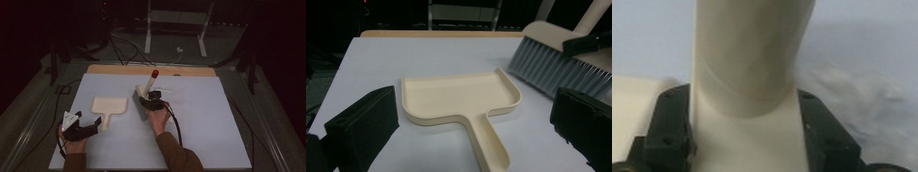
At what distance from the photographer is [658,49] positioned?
0.244 metres

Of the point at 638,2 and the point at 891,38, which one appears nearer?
the point at 891,38

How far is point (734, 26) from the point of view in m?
0.071

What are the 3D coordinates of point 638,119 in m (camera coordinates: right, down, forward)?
(-0.075, 0.020, 0.212)

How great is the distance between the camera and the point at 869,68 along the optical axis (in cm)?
19.8

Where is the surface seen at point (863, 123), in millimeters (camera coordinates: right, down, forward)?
(45, 18, 182)

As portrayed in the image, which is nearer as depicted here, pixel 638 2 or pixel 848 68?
pixel 848 68

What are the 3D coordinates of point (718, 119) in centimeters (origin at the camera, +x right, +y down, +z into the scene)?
(-1.1, 0.8, 8.9)

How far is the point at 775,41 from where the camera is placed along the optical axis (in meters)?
0.074

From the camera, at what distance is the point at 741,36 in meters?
0.072

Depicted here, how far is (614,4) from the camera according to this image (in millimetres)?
287

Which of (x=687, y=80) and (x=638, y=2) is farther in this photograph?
(x=638, y=2)

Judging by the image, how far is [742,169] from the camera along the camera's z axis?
8.2cm

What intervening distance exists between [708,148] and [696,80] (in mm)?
19

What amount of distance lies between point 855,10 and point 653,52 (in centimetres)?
12.8

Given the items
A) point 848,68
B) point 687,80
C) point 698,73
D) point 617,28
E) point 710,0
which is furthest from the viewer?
point 617,28

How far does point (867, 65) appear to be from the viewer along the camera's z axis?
0.654 ft

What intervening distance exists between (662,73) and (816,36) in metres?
0.096

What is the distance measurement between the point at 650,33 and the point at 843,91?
14.0 centimetres

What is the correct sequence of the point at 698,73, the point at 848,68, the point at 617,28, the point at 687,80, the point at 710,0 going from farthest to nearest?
the point at 617,28
the point at 687,80
the point at 848,68
the point at 698,73
the point at 710,0

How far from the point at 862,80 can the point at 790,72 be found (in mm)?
115

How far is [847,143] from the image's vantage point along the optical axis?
0.083 m

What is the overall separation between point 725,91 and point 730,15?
2.2 cm
